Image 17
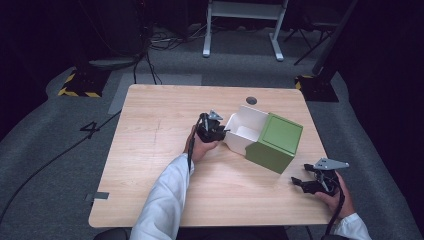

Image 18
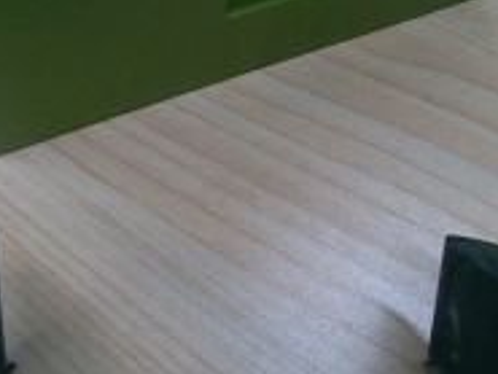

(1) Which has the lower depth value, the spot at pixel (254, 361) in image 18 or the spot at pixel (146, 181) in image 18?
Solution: the spot at pixel (254, 361) in image 18
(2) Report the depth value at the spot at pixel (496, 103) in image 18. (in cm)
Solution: around 19.3 cm
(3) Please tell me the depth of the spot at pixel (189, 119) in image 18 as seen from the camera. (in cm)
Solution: around 17.6 cm
